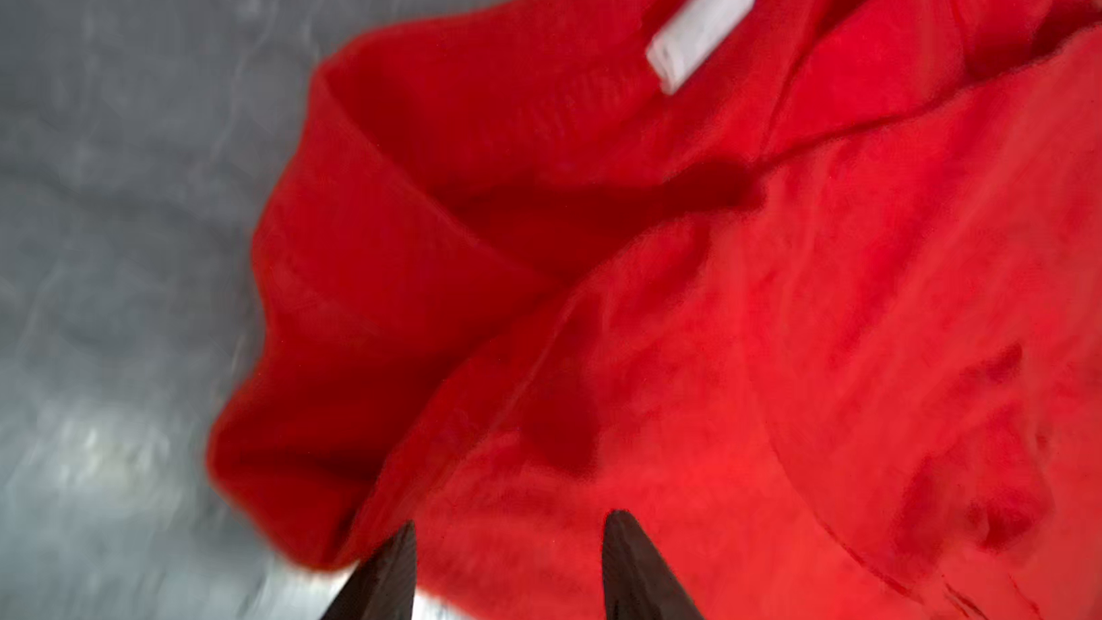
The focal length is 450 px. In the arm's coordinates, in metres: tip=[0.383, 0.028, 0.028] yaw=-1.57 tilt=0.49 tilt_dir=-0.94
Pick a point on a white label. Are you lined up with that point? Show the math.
White label: at (720, 3)
Going straight down, the gripper lands at: (489, 521)
Error right in the image ≈ 0.050 m
Error up in the image ≈ 0.105 m
Image right, in the arm's axes = (cos(yaw), sin(yaw)) = (cos(-1.57), sin(-1.57)) = (0.001, -1.000)
Image up, in the arm's axes = (-sin(yaw), cos(yaw)) = (1.000, 0.001)
Move = error right × image right + error up × image up = 0.050 × (0.001, -1.000) + 0.105 × (1.000, 0.001) = (0.105, -0.050) m
Goal = tip + move = (0.383, 0.028) + (0.105, -0.050) = (0.488, -0.022) m
Length of the move = √(0.105² + (-0.050)²) = 0.116 m
Lined up (within 0.02 m)? 0.116 ≥ 0.02, so no
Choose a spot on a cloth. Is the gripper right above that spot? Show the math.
Cloth: at (738, 306)
Going straight down, the gripper lands at: (489, 521)
Error right in the image ≈ 0.066 m
Error up in the image ≈ 0.042 m
Image right, in the arm's axes = (cos(yaw), sin(yaw)) = (cos(-1.57), sin(-1.57)) = (0.001, -1.000)
Image up, in the arm's axes = (-sin(yaw), cos(yaw)) = (1.000, 0.001)
Move = error right × image right + error up × image up = 0.066 × (0.001, -1.000) + 0.042 × (1.000, 0.001) = (0.042, -0.066) m
Goal = tip + move = (0.383, 0.028) + (0.042, -0.066) = (0.425, -0.038) m
Length of the move = √(0.042² + (-0.066)²) = 0.078 m
Lined up (within 0.02 m)? 0.078 ≥ 0.02, so no
